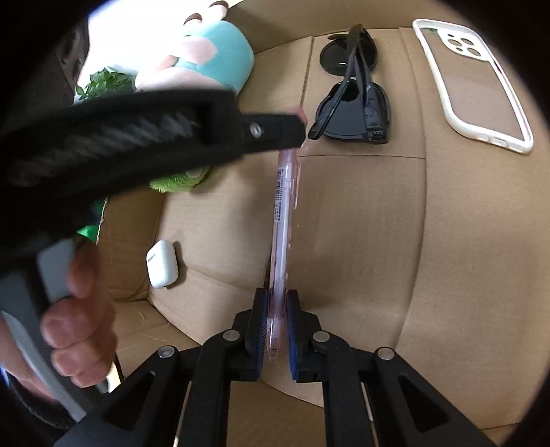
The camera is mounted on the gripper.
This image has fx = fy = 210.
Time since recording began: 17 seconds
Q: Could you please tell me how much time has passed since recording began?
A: 17 seconds
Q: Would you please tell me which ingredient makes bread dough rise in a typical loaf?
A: Yeast
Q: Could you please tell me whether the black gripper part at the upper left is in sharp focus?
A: No, it's blurry
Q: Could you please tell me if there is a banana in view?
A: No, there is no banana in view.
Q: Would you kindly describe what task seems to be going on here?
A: The gripper seems to be picking up or putting down a slim pinkish pen-like item in a cardboard box.
Q: Which lies at a shorter distance from the camera: the box at x=360, y=241 or the white earbud case at x=162, y=263?
A: Checking the box at x=360, y=241 against the white earbud case at x=162, y=263, the one with less depth is the box.
